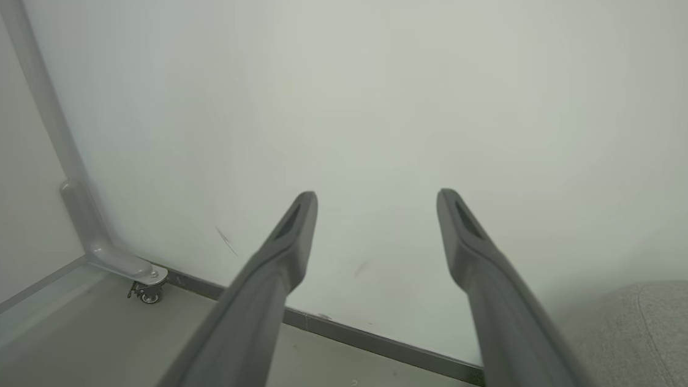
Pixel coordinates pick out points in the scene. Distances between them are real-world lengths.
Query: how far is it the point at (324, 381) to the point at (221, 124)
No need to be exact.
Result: 45 cm
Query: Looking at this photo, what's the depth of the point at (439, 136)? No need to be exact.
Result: 34 cm
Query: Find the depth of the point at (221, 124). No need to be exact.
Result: 45 cm
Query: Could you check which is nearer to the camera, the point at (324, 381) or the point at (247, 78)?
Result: the point at (247, 78)
